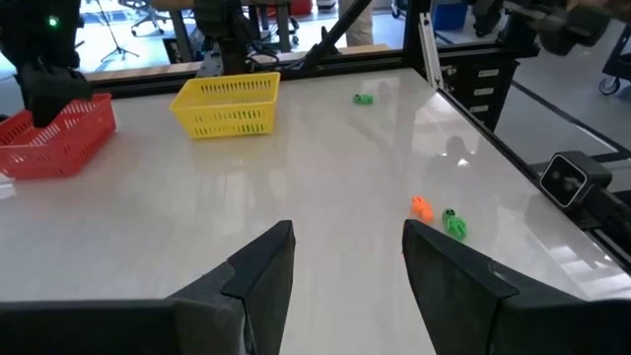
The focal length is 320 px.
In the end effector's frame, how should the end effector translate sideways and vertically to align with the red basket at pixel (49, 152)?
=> Left 344 mm, then down 45 mm
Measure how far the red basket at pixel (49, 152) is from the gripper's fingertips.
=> 448 mm
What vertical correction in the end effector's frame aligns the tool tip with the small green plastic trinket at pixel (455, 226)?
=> Down 89 mm
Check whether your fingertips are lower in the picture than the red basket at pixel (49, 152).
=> Yes
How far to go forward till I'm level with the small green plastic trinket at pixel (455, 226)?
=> 175 mm
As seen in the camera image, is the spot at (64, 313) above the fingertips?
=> No
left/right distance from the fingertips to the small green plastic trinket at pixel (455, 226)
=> Right 120 mm
